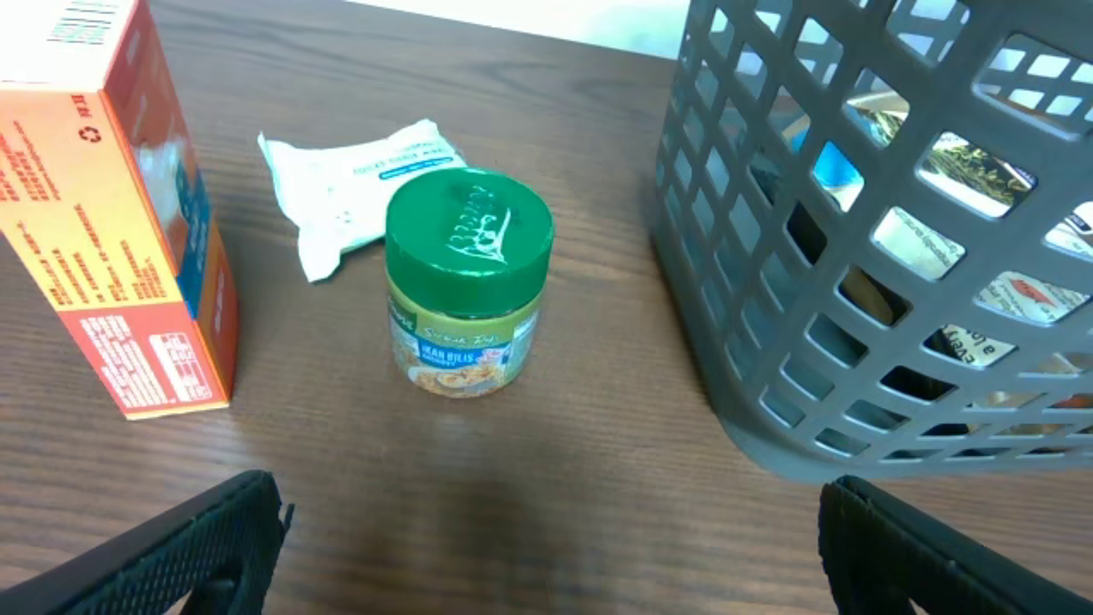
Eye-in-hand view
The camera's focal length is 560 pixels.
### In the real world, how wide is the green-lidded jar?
roughly 60 millimeters

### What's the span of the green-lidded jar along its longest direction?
roughly 99 millimeters

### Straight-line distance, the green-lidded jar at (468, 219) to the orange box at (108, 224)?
roughly 112 millimeters

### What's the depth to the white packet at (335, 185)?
roughly 288 millimeters

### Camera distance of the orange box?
roughly 160 millimeters

